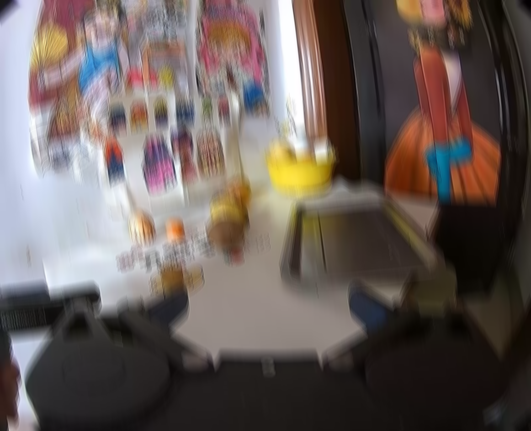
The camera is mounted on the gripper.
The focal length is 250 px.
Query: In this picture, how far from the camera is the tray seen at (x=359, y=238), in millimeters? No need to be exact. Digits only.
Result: 360
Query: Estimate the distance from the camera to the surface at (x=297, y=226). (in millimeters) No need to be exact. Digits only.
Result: 420
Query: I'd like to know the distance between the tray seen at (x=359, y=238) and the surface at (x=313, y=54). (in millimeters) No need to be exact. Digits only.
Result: 593
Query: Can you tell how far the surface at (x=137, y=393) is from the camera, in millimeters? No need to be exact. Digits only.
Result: 40
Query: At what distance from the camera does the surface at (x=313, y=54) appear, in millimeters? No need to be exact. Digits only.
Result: 606
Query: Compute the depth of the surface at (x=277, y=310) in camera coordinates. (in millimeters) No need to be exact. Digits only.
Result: 237
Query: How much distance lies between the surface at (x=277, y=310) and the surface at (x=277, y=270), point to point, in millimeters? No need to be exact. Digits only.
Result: 76
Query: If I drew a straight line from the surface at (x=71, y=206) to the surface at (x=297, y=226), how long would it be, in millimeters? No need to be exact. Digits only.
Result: 436
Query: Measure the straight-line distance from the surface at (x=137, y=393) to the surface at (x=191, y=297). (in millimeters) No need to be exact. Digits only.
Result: 235
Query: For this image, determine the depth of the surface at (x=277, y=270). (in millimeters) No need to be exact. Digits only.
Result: 308
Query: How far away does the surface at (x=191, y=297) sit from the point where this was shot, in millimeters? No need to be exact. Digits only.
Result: 264
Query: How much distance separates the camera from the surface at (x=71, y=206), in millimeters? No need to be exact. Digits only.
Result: 368
